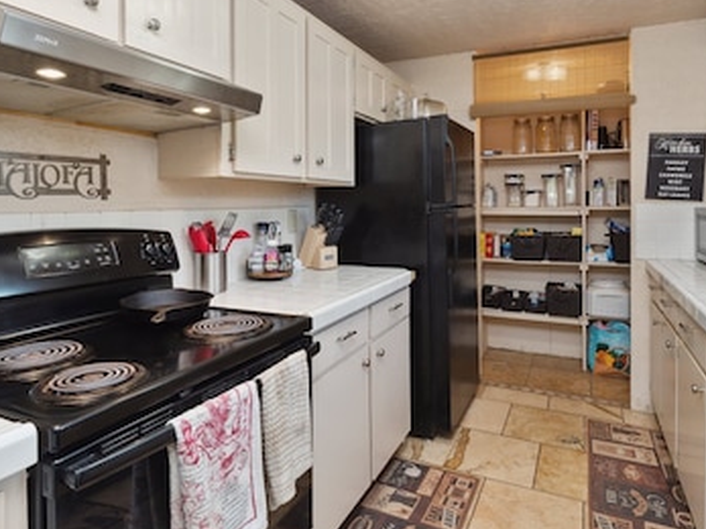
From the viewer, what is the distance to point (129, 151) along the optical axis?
167 cm

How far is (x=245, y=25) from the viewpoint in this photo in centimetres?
163

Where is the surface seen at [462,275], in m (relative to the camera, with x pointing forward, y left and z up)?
(2.69, -0.65, -0.04)

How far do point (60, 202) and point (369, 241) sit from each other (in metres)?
1.47

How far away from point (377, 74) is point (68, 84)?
194 centimetres

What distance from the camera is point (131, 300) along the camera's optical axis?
1502mm

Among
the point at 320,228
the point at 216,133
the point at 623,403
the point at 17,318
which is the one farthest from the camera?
the point at 623,403

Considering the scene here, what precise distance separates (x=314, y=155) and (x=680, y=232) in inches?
88.8

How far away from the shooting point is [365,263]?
2576 mm

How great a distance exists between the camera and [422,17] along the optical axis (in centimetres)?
257

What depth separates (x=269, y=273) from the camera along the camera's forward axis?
7.00ft

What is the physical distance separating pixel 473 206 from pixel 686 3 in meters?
1.64

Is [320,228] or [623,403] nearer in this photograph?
[320,228]

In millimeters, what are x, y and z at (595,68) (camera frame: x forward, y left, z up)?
(2959, -1699, 1386)

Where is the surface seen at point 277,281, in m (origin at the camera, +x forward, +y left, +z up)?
(2.13, 0.33, -0.06)

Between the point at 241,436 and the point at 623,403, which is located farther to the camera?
the point at 623,403

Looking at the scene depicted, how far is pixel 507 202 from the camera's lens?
11.5 feet

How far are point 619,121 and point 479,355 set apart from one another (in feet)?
6.34

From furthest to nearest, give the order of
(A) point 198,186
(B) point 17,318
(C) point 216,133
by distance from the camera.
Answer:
(A) point 198,186 → (C) point 216,133 → (B) point 17,318

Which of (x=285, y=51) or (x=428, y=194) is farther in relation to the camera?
(x=428, y=194)

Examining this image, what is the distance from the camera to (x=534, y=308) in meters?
3.44

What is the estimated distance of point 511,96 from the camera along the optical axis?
3.21 metres

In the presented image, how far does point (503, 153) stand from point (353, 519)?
2.58 meters
